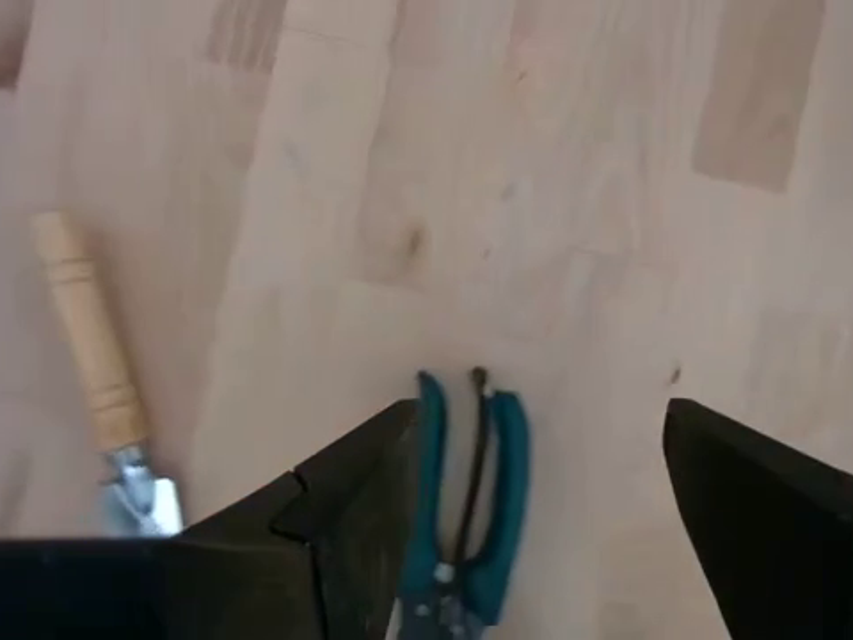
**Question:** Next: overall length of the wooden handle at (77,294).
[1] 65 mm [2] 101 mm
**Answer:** 2

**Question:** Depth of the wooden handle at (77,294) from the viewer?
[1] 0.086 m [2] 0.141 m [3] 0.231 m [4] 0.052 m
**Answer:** 3

